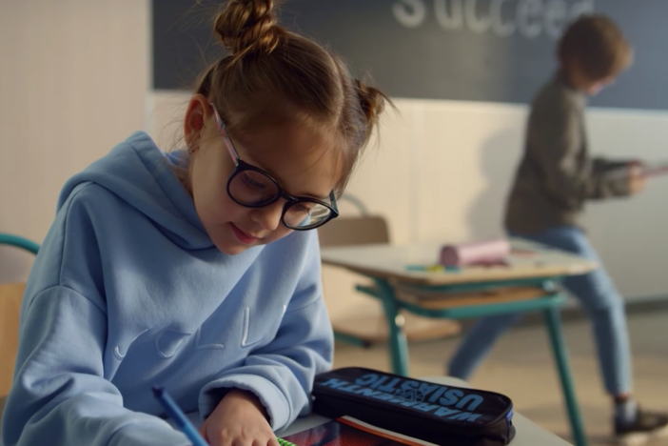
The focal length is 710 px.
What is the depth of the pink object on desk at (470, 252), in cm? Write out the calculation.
Edge pixels: (439, 256), (510, 250)
Real size ~ 19.7 cm
Size in the image = sqrt((510 - 439)**2 + (256 - 250)**2) = 71 px
Depth = focal length * real size / size in the image = 710 * 19.7 / 71 = 197.0 cm
